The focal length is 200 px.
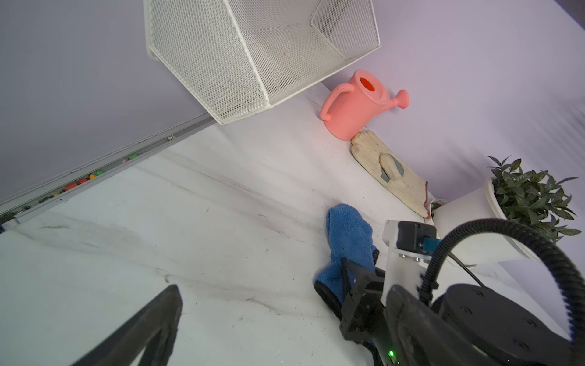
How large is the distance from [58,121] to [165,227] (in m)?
0.146

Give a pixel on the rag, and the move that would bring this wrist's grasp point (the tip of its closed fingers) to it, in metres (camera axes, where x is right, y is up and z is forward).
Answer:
[348, 234], offset (0.097, -0.031, 0.235)

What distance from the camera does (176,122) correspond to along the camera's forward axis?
346mm

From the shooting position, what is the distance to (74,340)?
18.4 centimetres

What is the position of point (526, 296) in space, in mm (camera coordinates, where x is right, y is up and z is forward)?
(650, -297, 559)

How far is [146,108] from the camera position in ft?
0.924

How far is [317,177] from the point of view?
0.414m

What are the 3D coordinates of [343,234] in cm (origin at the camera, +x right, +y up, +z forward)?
(9.0, -8.2, 33.0)

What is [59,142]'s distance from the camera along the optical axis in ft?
0.733

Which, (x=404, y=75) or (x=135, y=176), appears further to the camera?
(x=404, y=75)

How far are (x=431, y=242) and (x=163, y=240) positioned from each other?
307 mm

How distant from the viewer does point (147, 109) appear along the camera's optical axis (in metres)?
0.284

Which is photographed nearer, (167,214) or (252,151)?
(167,214)

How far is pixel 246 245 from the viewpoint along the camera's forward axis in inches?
11.40

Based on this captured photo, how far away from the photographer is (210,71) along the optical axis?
0.167 metres

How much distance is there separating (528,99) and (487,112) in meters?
0.059

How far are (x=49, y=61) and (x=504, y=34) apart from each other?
67.0 cm

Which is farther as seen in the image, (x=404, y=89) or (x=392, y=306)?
(x=404, y=89)
